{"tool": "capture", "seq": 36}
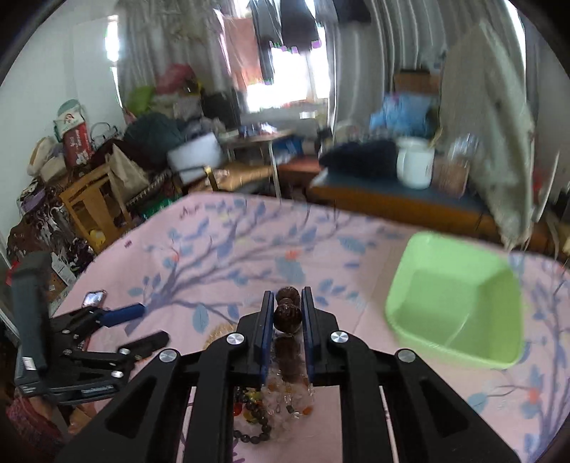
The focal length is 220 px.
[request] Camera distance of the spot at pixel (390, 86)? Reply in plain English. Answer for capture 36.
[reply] The camera is 100.3 cm from the spot at pixel (390, 86).
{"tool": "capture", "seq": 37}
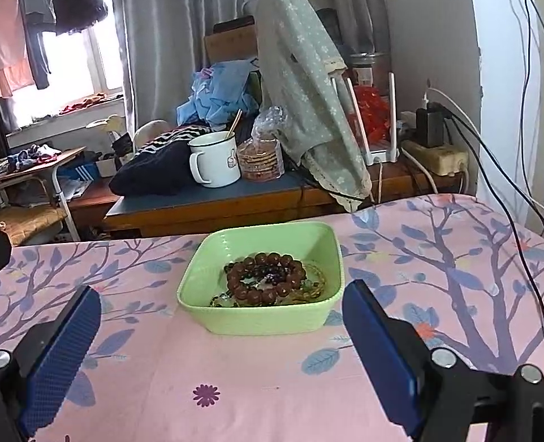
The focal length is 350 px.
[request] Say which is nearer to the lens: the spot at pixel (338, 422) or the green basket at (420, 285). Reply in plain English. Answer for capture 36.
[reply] The spot at pixel (338, 422) is closest.
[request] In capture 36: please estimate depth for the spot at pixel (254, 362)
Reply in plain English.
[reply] Depth: 6.8 cm.
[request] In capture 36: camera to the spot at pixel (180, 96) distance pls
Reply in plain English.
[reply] Looks like 175.2 cm.
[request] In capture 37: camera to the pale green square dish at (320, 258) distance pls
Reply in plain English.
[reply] 44.7 cm or so.
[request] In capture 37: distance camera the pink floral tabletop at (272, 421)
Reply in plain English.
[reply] 26.0 cm from the camera.
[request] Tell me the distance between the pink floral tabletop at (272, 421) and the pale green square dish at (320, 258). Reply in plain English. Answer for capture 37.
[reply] Looks like 23.1 cm.
